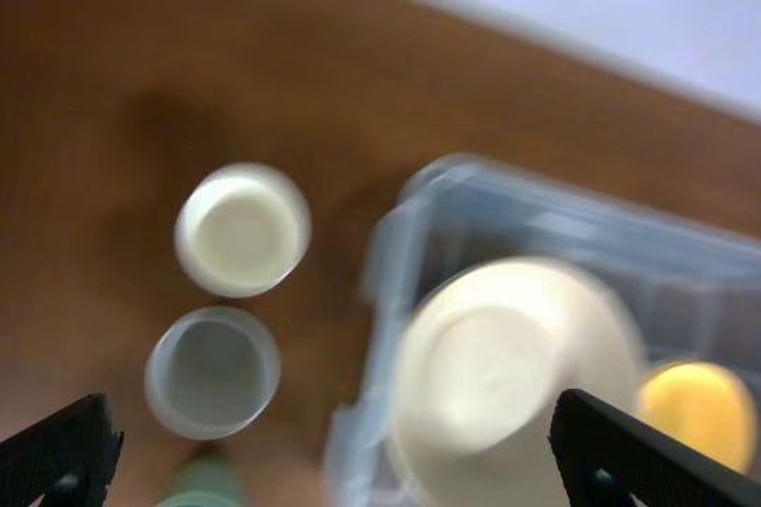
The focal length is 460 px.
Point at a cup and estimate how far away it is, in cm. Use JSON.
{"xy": [212, 373], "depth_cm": 36.4}
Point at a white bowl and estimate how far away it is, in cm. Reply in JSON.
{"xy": [243, 224], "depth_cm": 36.4}
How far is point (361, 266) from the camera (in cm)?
38.7
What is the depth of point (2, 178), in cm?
33.5
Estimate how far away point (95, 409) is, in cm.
8.7
